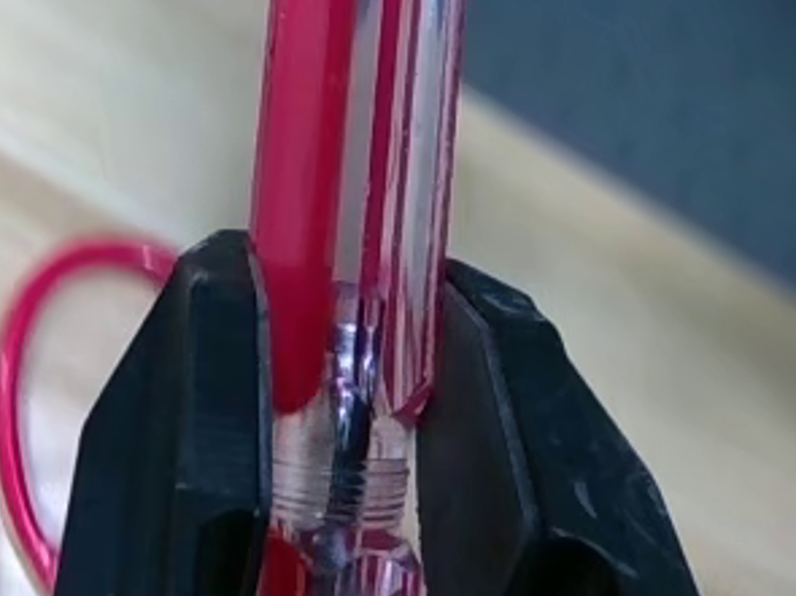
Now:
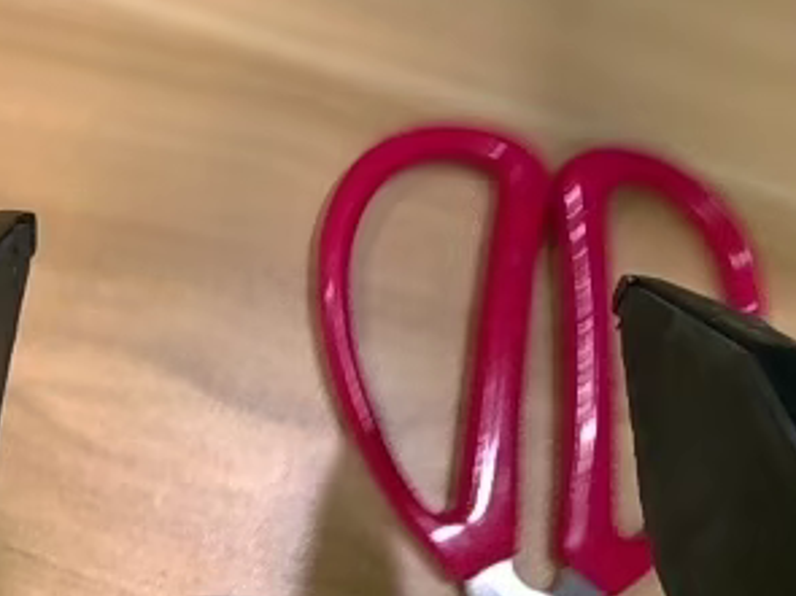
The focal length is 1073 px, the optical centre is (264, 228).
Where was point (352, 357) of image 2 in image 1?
[13, 413]
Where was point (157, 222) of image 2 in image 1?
out of view
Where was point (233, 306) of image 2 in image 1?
out of view
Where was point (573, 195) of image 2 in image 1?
hidden
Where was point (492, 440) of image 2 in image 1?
hidden
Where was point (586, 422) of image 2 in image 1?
hidden
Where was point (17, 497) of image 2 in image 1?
out of view
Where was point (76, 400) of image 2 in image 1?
out of view
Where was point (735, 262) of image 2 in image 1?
hidden
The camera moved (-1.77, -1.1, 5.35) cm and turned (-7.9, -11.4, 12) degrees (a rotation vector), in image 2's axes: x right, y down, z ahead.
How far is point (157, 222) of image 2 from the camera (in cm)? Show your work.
Same point in image 1: out of view, so can't triangulate
Depth by eye ≈ 19.5 cm
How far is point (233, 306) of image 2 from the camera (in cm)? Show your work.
Same point in image 1: out of view, so can't triangulate
Depth by eye ≈ 19.1 cm
